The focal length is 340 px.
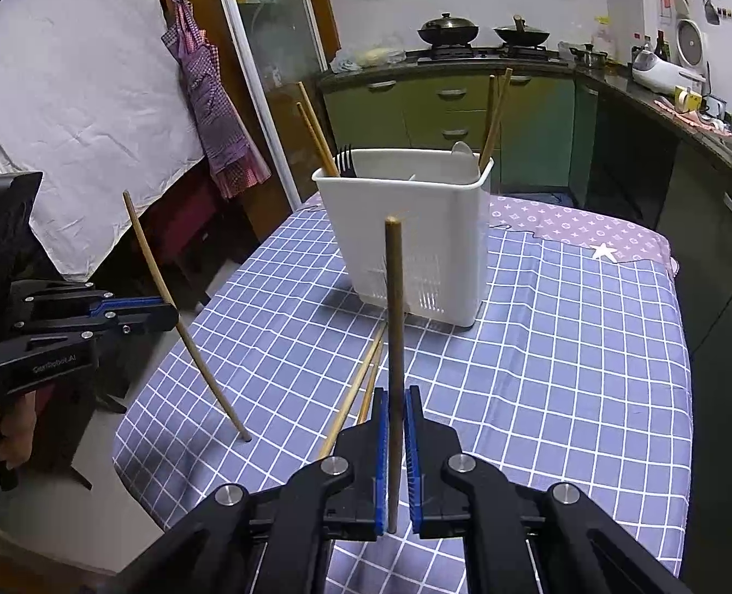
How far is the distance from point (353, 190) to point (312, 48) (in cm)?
174.1

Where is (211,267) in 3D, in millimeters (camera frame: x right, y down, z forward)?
(-881, -175, 1778)

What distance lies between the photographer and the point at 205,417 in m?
0.316

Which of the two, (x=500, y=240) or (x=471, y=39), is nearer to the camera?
(x=500, y=240)

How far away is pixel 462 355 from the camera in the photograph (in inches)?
11.94

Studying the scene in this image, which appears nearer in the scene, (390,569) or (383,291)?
(390,569)

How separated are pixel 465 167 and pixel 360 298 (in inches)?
7.26

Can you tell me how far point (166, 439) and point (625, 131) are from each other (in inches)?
57.96

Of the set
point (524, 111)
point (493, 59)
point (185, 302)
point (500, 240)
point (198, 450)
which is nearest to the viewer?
point (198, 450)

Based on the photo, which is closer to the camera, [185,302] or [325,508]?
[325,508]

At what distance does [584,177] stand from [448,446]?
5.758 ft

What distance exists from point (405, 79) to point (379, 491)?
1.741 meters

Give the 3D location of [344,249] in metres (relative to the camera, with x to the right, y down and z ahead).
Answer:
(-0.021, -0.046, 0.325)

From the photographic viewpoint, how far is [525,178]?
1.655 meters

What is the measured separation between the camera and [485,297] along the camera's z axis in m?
0.349

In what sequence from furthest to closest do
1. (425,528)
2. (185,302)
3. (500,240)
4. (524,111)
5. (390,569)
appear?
1. (185,302)
2. (524,111)
3. (500,240)
4. (390,569)
5. (425,528)

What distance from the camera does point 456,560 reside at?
0.179 metres

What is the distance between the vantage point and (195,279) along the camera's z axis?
141.4cm

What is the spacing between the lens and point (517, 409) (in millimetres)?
252

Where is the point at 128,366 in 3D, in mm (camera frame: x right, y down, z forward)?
(-1335, 355, 1509)

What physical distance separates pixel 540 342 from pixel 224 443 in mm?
327

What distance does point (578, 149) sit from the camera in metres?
1.346

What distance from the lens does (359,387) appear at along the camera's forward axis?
30.6cm
